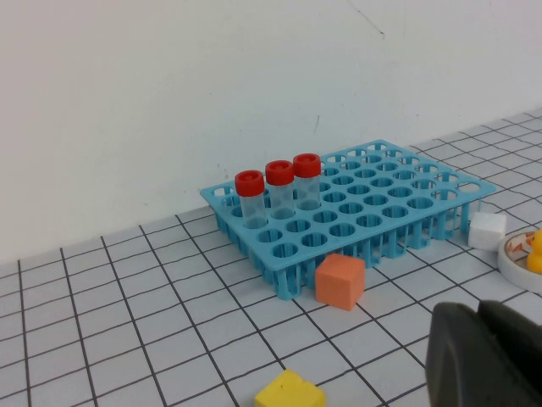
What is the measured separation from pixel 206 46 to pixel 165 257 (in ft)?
0.845

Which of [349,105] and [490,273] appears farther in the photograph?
[349,105]

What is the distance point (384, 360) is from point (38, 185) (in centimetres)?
42.9

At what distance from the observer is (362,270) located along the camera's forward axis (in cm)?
48.4

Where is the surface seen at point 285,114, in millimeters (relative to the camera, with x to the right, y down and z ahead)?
(18, -130, 711)

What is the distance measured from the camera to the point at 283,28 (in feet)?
2.168

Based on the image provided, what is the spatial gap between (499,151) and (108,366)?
2.081ft

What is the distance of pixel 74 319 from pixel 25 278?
117 mm

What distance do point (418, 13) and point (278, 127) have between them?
266 mm

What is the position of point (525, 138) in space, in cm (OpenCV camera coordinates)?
(40.1, -11.0, 82.5)

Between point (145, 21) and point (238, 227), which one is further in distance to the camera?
point (145, 21)

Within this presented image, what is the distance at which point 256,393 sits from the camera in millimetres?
399

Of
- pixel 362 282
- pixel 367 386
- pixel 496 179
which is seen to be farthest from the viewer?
pixel 496 179

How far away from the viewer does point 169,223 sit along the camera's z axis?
67.3 centimetres

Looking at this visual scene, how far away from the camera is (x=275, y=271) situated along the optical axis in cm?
48.5

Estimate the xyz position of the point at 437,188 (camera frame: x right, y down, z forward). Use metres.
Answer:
(0.182, -0.021, 0.573)

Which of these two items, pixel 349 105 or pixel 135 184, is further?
pixel 349 105

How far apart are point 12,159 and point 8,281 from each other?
0.136 m

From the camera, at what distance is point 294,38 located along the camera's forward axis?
0.673m

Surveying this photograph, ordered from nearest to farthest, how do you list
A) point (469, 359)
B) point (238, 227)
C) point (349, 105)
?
point (469, 359) → point (238, 227) → point (349, 105)

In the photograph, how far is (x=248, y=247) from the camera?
51.0cm

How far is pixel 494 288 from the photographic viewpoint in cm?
48.9

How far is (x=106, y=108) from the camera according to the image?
59.9 centimetres
